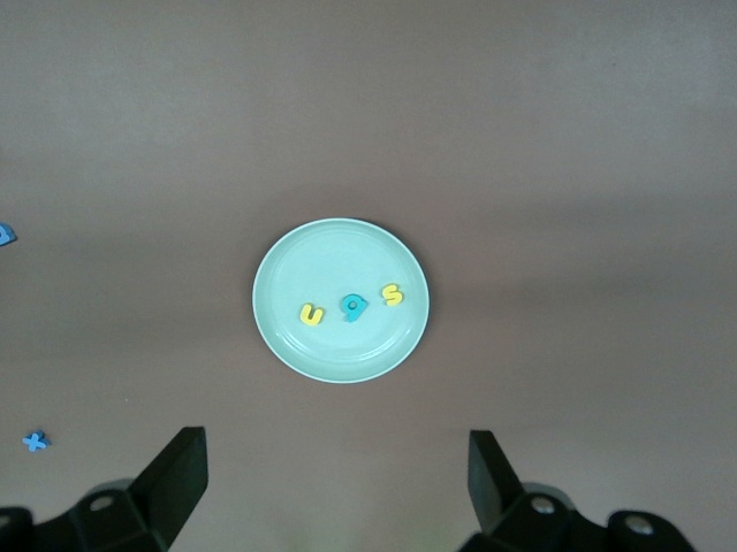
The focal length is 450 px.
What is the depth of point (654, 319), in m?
0.530
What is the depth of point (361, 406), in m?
0.571
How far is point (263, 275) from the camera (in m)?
0.502
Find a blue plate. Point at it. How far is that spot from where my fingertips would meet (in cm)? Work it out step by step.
Where the fingertips would meet: pixel (342, 439), depth ~ 16.4 cm
Blue plate: pixel (341, 296), depth ~ 52.3 cm
Forward = object depth - fingertip depth = 52.3 - 16.4 = 35.9 cm
Right of the fingertips ~ -2.4 cm
Down from the fingertips ~ -3.8 cm
Straight-line distance = sqrt(forward**2 + right**2 + down**2) = sqrt(35.9**2 + (-2.4)**2 + (-3.8)**2) = 36.2 cm
